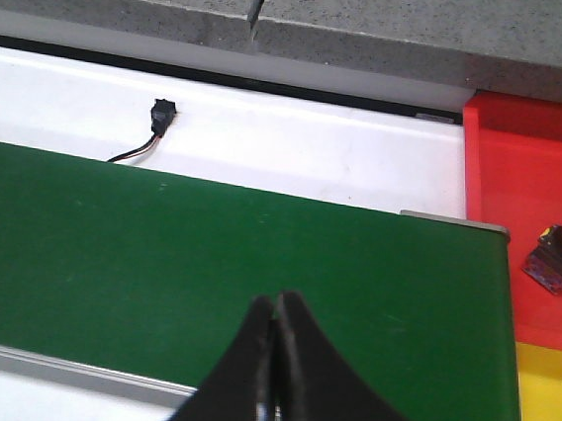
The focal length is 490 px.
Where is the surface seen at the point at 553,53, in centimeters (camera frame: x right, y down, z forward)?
(23.8, -13.7, 43.1)

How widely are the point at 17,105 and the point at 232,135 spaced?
221mm

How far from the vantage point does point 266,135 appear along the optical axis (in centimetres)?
48.7

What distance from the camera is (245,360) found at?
83 mm

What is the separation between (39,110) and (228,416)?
0.502 metres

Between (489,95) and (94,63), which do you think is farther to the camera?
(94,63)

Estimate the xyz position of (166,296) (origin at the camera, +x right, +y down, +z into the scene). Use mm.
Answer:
(-74, 56, 315)

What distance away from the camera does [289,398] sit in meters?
0.080

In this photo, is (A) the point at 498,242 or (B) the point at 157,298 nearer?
(B) the point at 157,298

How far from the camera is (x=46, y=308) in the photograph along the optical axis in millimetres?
306

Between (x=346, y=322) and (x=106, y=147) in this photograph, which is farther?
(x=106, y=147)

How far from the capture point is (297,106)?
513 millimetres

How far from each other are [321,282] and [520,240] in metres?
0.214

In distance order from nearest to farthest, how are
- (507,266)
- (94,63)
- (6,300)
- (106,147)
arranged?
(6,300)
(507,266)
(106,147)
(94,63)

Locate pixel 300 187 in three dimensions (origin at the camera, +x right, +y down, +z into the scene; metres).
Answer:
(0.018, -0.022, 0.453)

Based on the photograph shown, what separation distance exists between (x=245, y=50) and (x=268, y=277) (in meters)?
0.247

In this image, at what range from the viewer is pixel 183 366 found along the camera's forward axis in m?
0.292

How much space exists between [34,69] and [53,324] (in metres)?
0.338

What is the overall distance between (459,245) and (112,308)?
0.780 feet

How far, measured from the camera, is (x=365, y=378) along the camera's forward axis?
0.295 meters

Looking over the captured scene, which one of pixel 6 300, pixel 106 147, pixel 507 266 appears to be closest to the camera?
pixel 6 300

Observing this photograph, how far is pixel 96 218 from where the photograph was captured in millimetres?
343

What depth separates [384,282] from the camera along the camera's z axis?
32.8 centimetres
